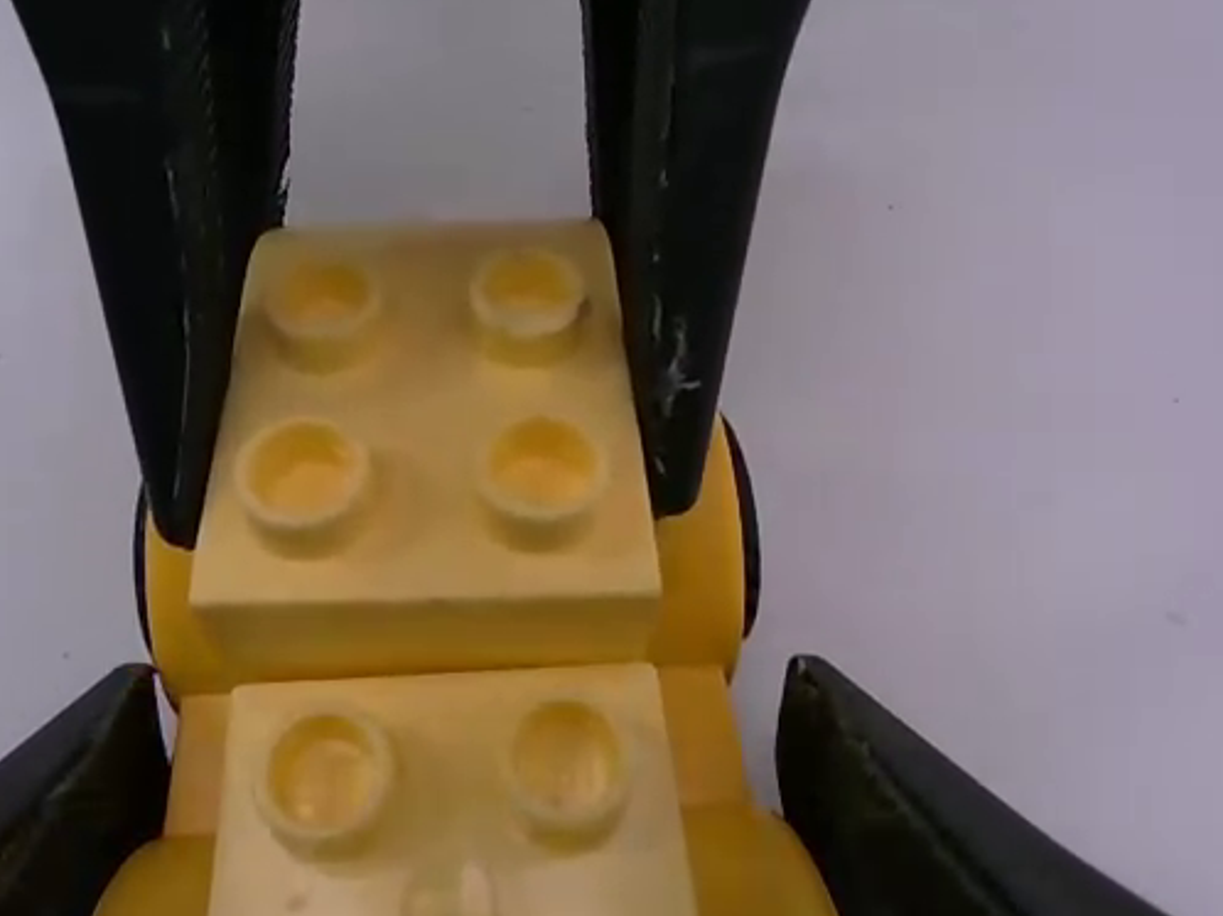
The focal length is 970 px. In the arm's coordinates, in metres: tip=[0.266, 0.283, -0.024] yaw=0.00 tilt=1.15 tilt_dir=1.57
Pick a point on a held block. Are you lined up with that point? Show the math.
Held block: pixel (418, 502)
Going straight down, the gripper lands at: (476, 718)
Error right in the image ≈ -0.004 m
Error up in the image ≈ 0.004 m
Image right, in the arm's axes = (cos(yaw), sin(yaw)) = (cos(0.00), sin(0.00)) = (1.000, 0.000)
Image up, in the arm's axes = (-sin(yaw), cos(yaw)) = (0.000, 1.000)
Move = error right * image right + error up * image up = -0.004 * (1.000, 0.000) + 0.004 * (0.000, 1.000) = (-0.004, 0.004) m
Goal = tip + move = (0.266, 0.283) + (-0.004, 0.004) = (0.262, 0.287) m
Length of the move = sqrt((-0.004)^2 + 0.004^2) = 0.006 m
Lined up (within 0.02 m)? 0.006 < 0.02, so yes
